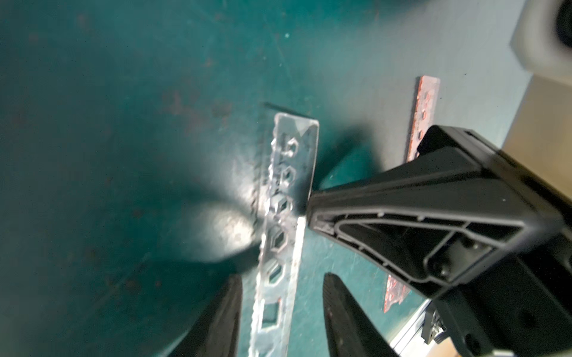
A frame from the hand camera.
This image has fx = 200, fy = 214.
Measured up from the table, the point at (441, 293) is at 2.0 in.
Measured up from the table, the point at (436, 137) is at 0.9 in.
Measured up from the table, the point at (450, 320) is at 2.2 in.
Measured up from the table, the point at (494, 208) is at 2.3 in.
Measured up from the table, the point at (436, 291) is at 1.9 in.
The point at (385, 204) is 1.2 in above the table.
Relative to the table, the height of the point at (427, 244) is 1.6 in.
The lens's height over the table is 2.8 in.
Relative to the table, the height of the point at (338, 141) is 0.0 in.
